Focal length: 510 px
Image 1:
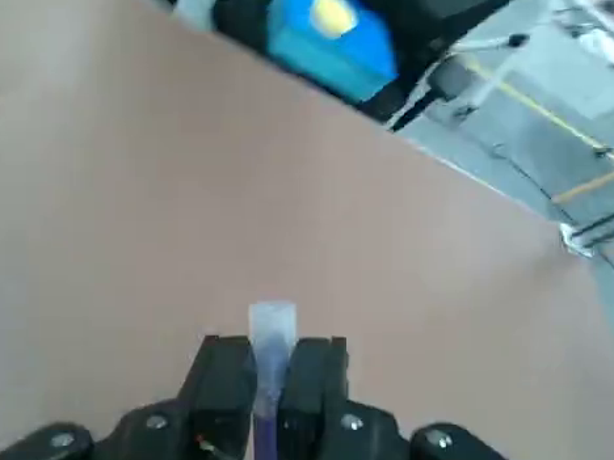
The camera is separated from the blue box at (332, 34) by 48.7 in.
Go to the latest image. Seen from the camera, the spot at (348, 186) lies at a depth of 26.4 in.
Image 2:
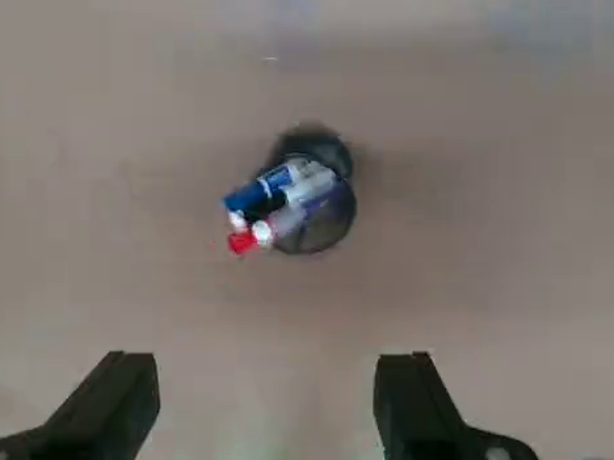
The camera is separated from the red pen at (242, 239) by 15.6 in.
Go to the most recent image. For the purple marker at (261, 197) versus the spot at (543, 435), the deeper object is the spot at (543, 435).
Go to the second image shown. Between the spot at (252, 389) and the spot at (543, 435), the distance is 14.0 in.
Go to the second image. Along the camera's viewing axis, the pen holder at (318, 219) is 17.5 in out.
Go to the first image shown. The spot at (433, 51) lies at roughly 56.2 in from the camera.
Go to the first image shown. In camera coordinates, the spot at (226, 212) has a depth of 21.5 in.
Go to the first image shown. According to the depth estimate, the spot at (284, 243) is 22.4 in from the camera.
